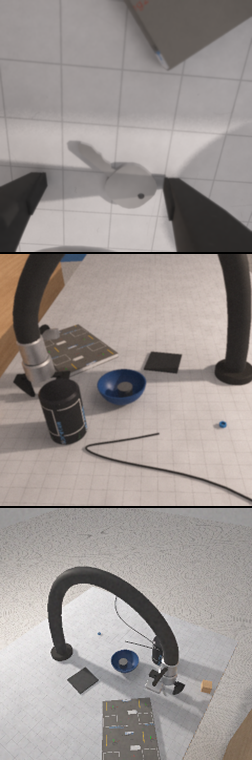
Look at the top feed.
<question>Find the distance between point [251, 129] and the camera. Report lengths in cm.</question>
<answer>Around 11.5 cm.</answer>
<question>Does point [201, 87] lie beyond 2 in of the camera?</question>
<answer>Yes.</answer>
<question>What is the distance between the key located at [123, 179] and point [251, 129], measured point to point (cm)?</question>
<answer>Around 7.1 cm.</answer>
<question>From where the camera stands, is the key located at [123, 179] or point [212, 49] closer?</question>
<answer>Point [212, 49].</answer>
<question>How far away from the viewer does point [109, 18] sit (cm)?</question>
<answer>Around 9.6 cm.</answer>
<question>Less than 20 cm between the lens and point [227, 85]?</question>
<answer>Yes.</answer>
